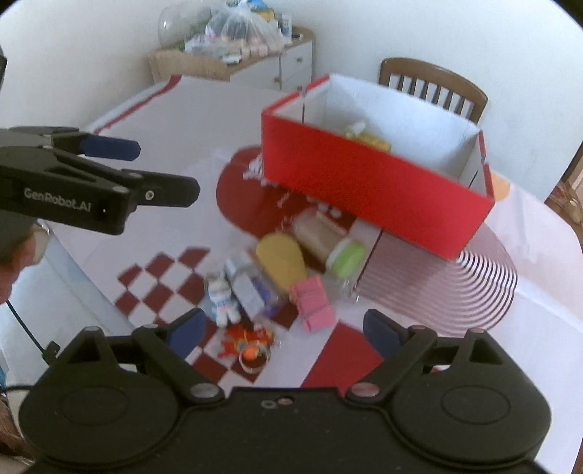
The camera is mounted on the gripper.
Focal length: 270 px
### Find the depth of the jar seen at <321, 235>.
28.4 cm

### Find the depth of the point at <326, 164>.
29.4 cm

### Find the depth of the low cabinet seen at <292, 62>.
85.5 cm

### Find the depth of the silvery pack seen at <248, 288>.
24.9 cm

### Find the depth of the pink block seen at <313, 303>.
25.4 cm

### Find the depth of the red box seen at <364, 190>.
29.2 cm

